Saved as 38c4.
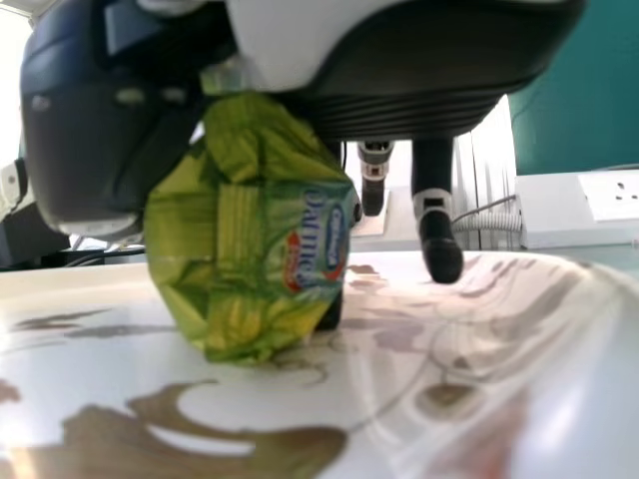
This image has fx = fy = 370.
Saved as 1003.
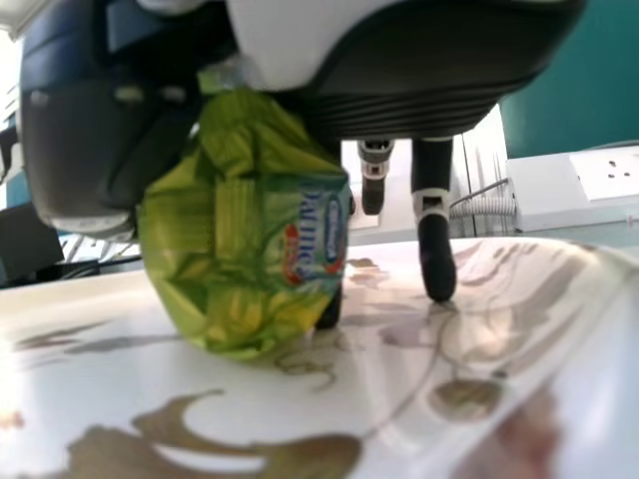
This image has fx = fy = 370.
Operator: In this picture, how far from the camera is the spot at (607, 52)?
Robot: Roughly 43.1 cm.
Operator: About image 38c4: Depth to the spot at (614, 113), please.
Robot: Roughly 44.5 cm.
